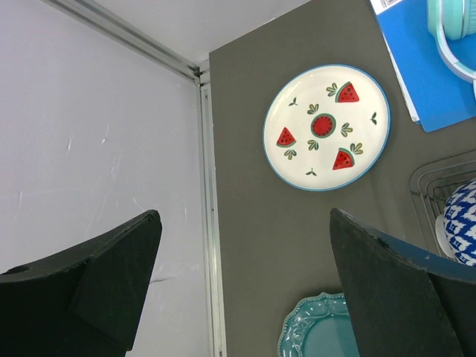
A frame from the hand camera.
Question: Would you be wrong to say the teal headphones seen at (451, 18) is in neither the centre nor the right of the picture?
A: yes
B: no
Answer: A

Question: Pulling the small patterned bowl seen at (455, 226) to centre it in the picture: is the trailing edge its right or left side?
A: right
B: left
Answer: A

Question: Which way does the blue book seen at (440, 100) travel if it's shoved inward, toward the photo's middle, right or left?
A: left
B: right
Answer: A

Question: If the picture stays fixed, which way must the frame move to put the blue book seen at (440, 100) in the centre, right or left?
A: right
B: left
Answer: A

